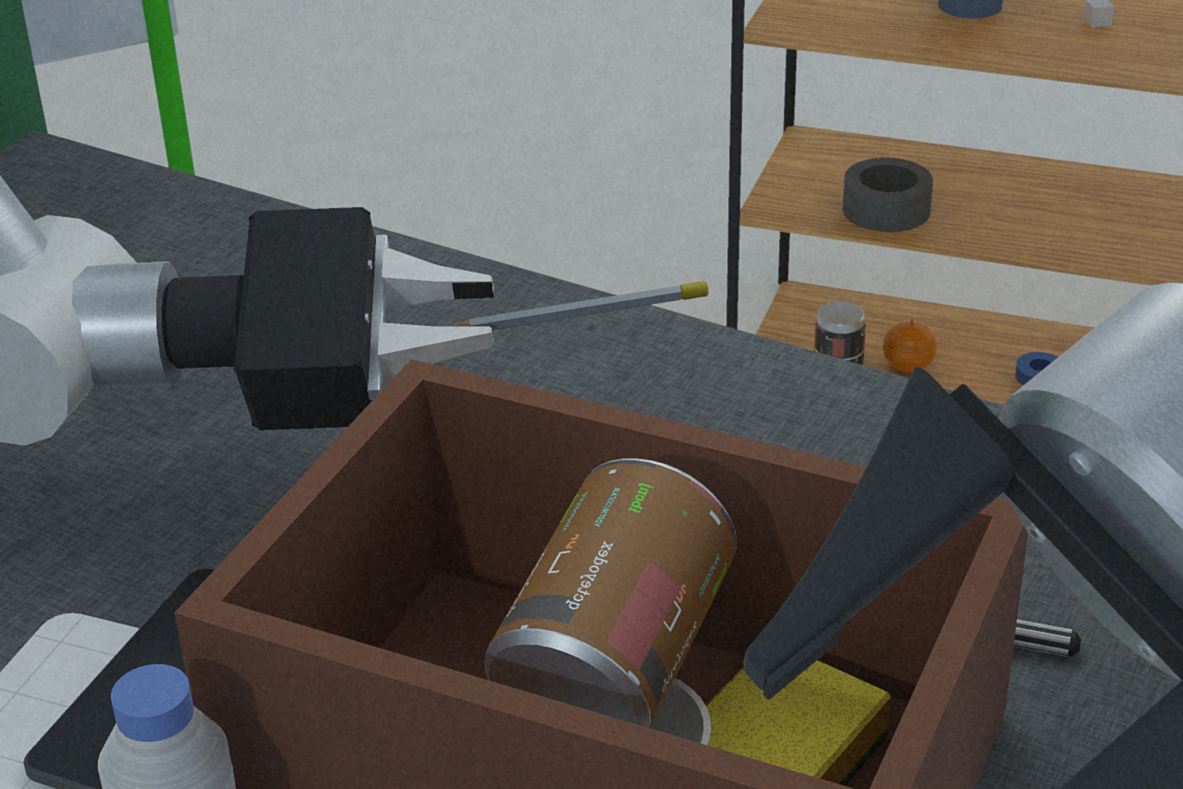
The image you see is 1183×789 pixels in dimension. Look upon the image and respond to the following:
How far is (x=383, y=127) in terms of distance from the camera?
3.413 m

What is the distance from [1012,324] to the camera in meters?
2.837

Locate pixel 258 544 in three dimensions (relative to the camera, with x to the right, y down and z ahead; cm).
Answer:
(-14.0, 6.3, 83.1)

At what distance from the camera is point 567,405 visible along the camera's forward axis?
910 millimetres

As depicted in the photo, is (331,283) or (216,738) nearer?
(216,738)

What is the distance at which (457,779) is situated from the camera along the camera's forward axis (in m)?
0.777

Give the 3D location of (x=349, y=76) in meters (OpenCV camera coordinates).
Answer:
(-0.439, -0.578, 3.585)

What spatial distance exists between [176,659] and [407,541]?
12.2cm

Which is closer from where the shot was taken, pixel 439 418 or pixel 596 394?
pixel 439 418

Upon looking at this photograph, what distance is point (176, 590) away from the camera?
98.1 centimetres

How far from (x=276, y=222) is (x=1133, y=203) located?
1814 millimetres

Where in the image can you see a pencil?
(591,306)

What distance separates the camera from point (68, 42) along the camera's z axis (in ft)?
6.861

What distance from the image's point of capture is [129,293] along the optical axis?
3.246ft

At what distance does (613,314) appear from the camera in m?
1.204

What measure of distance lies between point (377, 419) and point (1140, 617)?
55.0 cm

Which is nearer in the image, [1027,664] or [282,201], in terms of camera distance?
[1027,664]

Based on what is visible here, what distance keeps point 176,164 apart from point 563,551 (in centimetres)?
149.4
